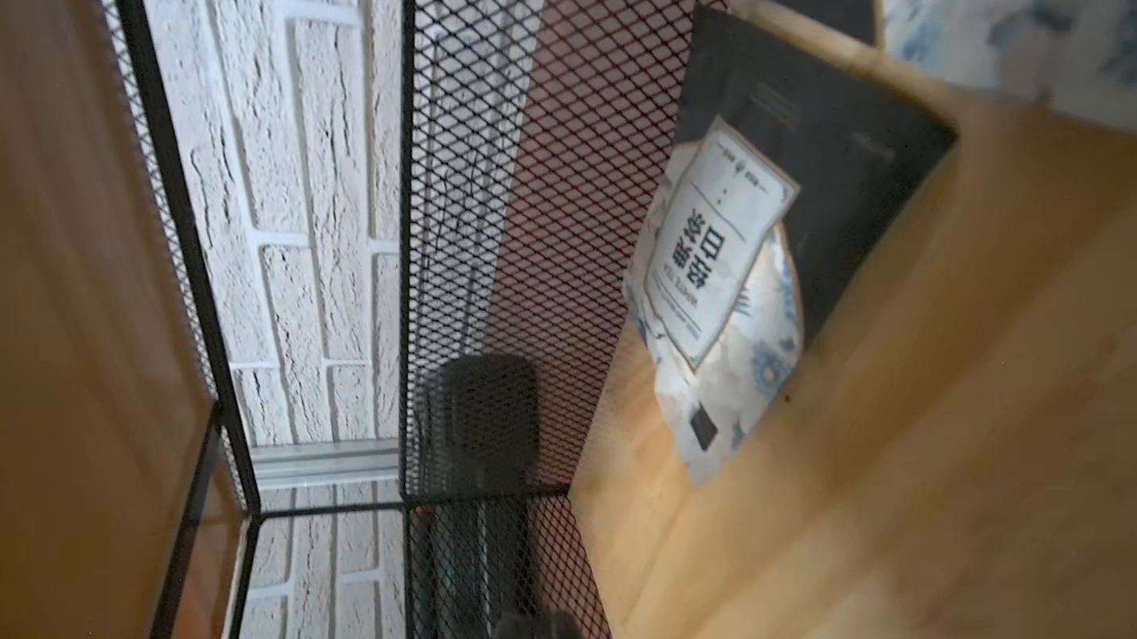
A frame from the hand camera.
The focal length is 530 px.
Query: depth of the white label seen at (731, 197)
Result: Approx. 124 millimeters.
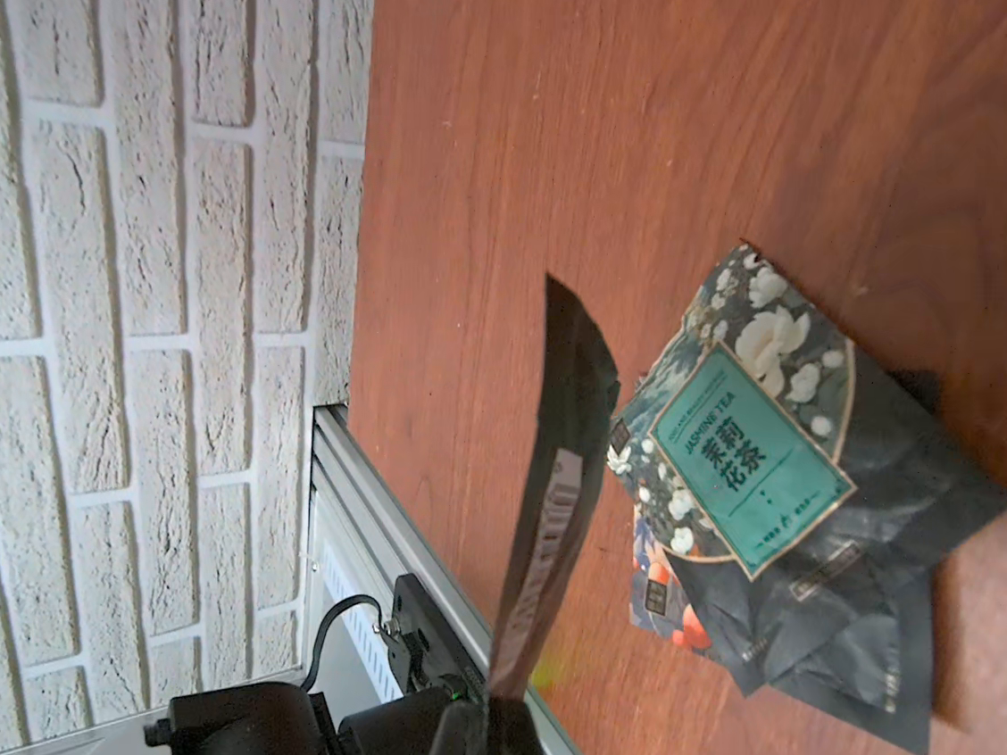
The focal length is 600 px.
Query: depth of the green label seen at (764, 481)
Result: Approx. 160 millimeters.
